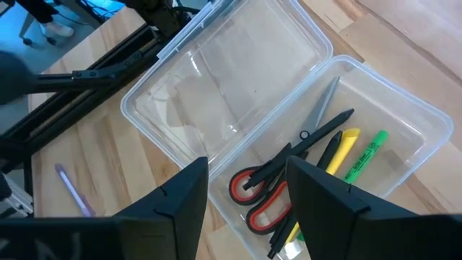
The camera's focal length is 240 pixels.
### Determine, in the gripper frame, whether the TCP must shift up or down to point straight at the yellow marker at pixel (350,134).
Down

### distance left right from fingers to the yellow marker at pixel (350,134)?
116 millimetres right

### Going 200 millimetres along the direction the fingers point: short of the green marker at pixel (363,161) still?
Nope

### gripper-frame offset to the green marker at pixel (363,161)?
123 millimetres right, 56 millimetres down, 112 millimetres forward

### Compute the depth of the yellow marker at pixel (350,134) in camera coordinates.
About 244 millimetres

